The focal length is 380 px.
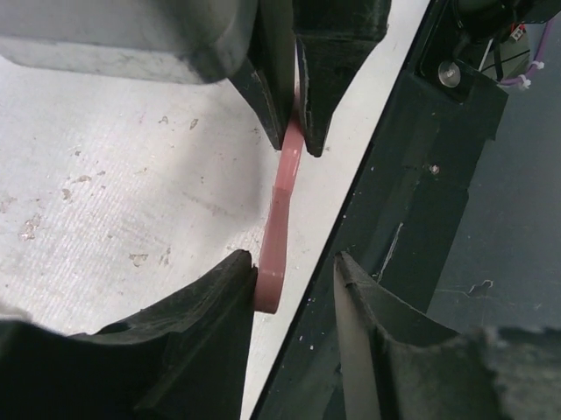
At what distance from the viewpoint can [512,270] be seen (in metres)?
0.434

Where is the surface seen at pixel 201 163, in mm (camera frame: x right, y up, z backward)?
(-68, 40, -333)

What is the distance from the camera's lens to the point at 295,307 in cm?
35.6

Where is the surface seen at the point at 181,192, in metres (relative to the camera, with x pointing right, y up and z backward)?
(-0.083, 0.015, -0.328)

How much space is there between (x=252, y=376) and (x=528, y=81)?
1.490 ft

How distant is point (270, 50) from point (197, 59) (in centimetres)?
9.2

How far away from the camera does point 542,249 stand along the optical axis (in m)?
0.450

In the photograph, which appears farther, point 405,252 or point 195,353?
point 405,252

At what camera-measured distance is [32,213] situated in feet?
0.973

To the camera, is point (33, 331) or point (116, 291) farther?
point (116, 291)

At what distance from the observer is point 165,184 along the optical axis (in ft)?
1.065

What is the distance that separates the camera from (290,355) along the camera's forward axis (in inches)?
13.89

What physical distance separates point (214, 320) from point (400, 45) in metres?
0.393

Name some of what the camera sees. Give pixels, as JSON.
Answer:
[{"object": "brush handle", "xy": [273, 237]}]

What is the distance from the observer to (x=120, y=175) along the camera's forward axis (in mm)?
315

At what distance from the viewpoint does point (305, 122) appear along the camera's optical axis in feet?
0.563

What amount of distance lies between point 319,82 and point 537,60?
0.455 m

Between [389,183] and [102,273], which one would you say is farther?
[389,183]
